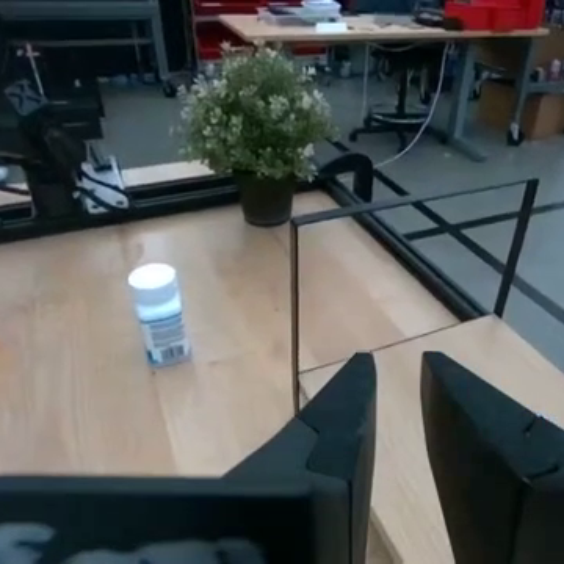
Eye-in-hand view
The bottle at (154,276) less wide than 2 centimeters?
no

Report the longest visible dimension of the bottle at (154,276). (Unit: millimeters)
91 millimeters

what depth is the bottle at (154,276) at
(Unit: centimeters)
42.9 centimeters

